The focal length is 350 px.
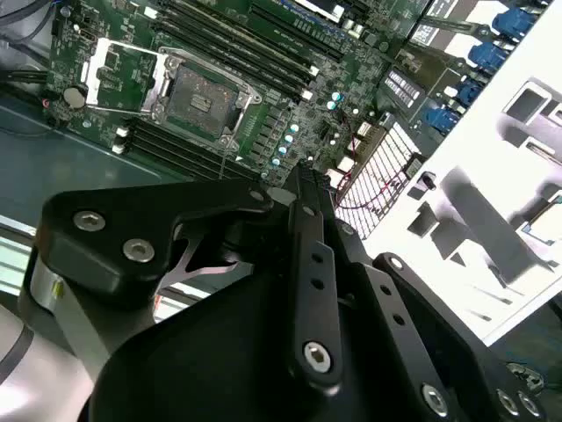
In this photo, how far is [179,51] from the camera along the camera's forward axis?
12.40 inches

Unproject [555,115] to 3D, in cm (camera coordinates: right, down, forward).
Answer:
(26.0, -8.8, 32.5)

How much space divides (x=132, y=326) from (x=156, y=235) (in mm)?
20

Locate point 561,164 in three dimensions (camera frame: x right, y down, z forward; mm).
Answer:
(300, -47, 366)

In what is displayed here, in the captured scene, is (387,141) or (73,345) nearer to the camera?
(73,345)

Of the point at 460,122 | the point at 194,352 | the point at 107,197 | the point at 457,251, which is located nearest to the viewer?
the point at 194,352

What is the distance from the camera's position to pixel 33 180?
0.947 ft

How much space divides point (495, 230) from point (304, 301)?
32.8 cm

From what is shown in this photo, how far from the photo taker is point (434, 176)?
207 millimetres

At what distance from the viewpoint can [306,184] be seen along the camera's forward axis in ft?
0.482

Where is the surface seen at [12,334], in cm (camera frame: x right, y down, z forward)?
(-30.0, 14.1, 38.7)

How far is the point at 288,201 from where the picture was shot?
0.131 m

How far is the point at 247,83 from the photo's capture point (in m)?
0.328

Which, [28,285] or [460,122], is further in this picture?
[460,122]

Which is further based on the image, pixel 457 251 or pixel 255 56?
pixel 457 251

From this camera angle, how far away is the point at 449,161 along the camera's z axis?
0.662 feet

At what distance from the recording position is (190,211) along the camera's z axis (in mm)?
92

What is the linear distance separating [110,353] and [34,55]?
1.273 ft

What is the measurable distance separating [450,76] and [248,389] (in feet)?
0.735

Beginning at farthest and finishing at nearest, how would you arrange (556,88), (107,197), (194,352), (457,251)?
1. (457,251)
2. (556,88)
3. (107,197)
4. (194,352)

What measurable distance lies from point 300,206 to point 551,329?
216.0 cm

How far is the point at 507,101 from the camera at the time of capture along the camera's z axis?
0.183m

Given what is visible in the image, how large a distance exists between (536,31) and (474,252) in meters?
0.334
